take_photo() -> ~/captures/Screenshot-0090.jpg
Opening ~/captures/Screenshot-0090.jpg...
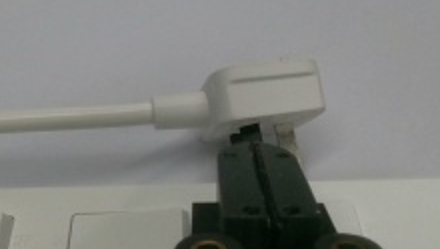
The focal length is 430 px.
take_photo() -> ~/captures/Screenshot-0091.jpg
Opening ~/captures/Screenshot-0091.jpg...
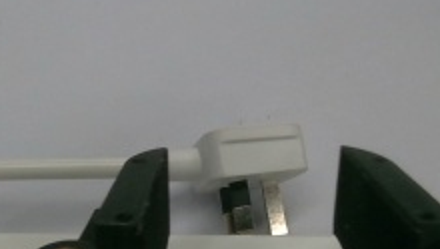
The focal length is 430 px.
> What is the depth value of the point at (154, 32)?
~23.9cm
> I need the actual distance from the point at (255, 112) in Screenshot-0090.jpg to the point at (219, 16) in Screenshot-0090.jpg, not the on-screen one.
~9.2cm
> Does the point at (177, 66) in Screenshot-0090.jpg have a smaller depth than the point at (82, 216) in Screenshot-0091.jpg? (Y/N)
N
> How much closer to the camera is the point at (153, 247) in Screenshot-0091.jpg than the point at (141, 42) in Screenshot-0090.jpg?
11.1cm
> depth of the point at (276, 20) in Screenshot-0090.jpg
~20.6cm
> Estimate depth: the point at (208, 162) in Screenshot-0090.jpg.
~15.0cm
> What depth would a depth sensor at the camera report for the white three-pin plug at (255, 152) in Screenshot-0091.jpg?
~13.9cm
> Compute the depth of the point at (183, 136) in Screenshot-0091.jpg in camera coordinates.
~18.6cm
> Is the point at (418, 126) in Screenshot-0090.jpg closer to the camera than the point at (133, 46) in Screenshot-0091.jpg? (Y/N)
Y
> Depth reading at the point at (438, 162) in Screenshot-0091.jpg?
~19.3cm
